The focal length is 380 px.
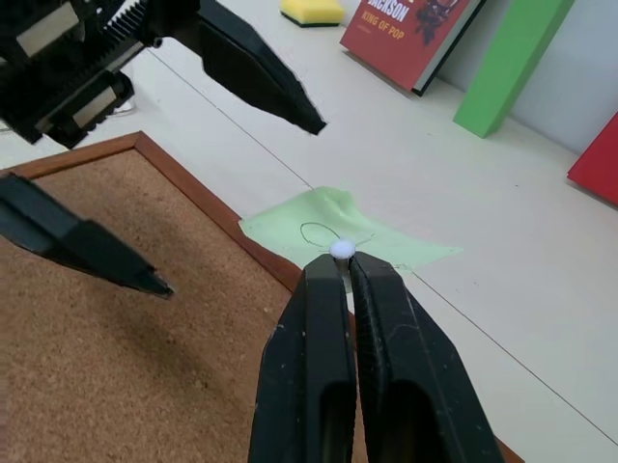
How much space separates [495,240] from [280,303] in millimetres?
220

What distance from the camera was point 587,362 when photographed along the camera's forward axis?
26.5 cm

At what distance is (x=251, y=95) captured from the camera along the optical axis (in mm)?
151

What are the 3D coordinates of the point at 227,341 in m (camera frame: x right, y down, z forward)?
(-0.041, 0.060, 0.207)

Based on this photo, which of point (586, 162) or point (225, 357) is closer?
point (225, 357)

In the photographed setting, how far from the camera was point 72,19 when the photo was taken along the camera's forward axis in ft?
0.38

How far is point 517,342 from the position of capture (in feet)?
0.87

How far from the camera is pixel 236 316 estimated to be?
0.719 feet

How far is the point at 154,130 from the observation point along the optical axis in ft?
1.15

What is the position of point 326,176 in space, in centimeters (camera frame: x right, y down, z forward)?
(2.2, -5.2, 35.7)

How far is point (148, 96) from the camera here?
38.9cm

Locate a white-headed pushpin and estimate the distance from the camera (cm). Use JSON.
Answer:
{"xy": [340, 249], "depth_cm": 9.9}

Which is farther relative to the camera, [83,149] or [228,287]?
[83,149]

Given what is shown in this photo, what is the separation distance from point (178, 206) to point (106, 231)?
15.1cm

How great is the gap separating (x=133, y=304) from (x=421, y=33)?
0.49 m

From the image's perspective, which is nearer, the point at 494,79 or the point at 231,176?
the point at 231,176

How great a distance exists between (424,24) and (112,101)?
0.47m

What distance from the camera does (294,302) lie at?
7.6 centimetres
